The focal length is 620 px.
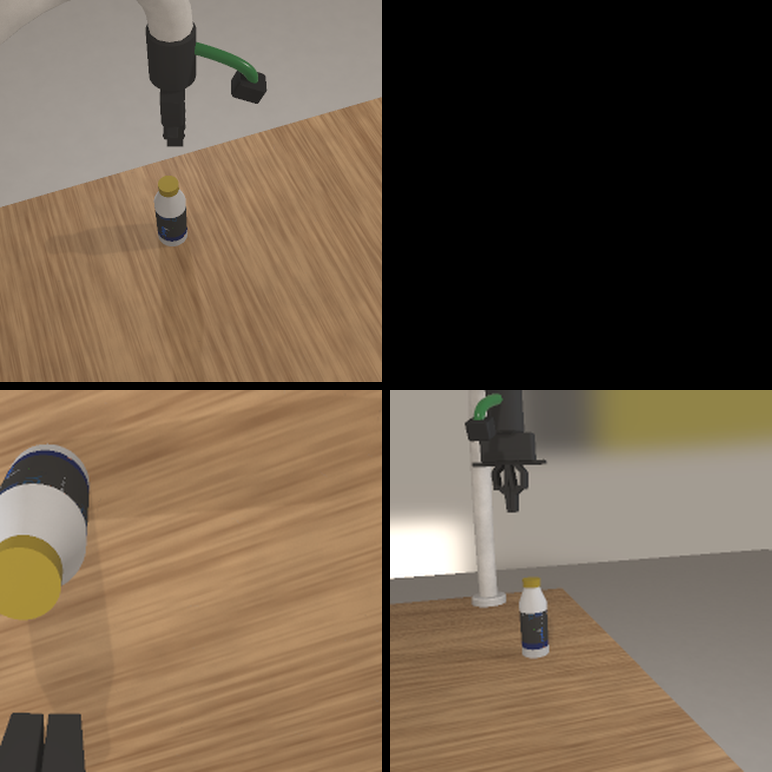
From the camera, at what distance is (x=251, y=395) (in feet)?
1.118

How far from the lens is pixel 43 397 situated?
0.324m

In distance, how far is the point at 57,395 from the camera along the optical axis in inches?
12.79

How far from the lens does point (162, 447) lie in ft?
1.133

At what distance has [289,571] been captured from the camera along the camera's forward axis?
0.389 metres
